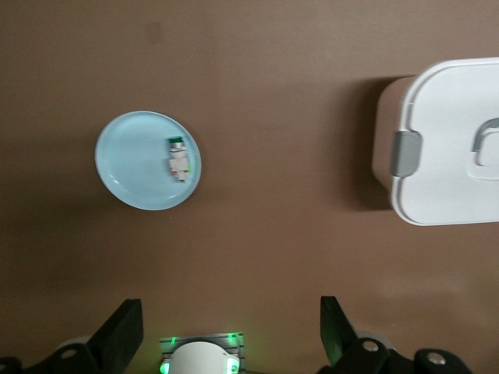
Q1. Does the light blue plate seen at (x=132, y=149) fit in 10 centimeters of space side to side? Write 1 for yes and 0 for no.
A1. 0

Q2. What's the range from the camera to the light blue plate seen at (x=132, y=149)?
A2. 54.7 centimeters

